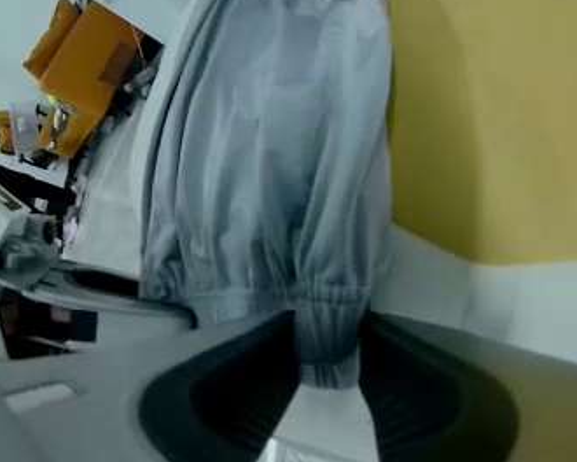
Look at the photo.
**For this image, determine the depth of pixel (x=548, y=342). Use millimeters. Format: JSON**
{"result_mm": 62}

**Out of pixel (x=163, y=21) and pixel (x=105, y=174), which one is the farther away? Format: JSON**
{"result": "pixel (x=105, y=174)"}

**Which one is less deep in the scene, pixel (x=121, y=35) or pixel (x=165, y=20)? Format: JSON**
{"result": "pixel (x=165, y=20)"}

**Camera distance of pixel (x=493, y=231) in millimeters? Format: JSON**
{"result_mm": 78}

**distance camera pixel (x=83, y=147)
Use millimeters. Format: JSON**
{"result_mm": 2109}

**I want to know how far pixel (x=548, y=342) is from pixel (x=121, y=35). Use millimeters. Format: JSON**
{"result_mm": 1926}

